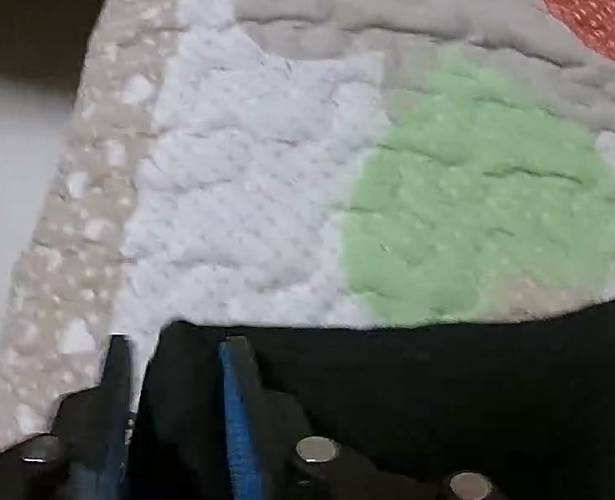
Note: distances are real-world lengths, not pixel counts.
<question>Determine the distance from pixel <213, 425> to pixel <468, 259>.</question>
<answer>0.085 metres.</answer>
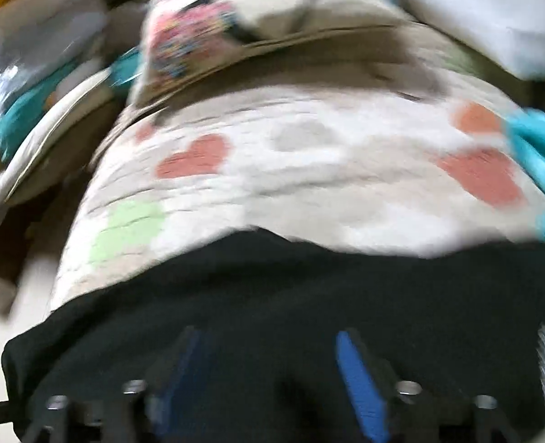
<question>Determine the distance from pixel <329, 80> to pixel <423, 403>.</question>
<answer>0.364 metres.</answer>
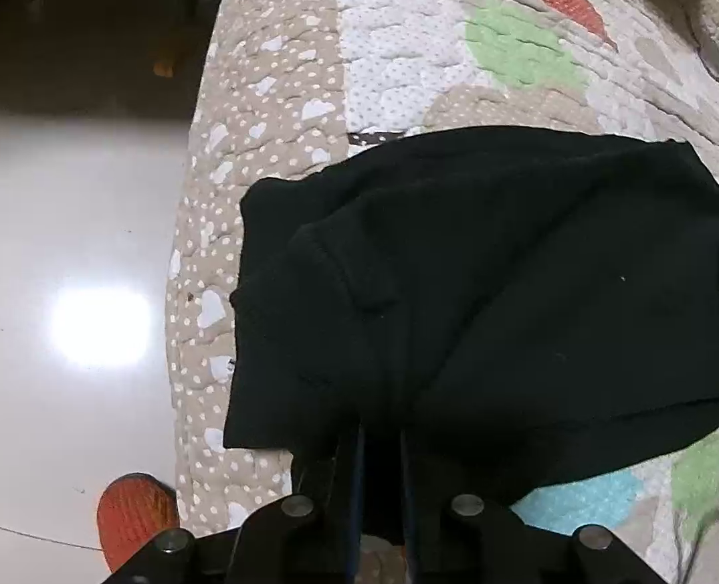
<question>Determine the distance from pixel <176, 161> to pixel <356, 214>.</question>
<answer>0.462 metres.</answer>
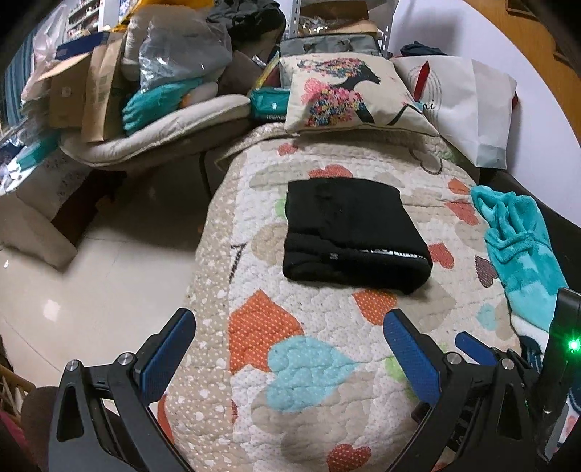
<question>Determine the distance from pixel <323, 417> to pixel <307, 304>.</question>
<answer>0.133 metres.</answer>
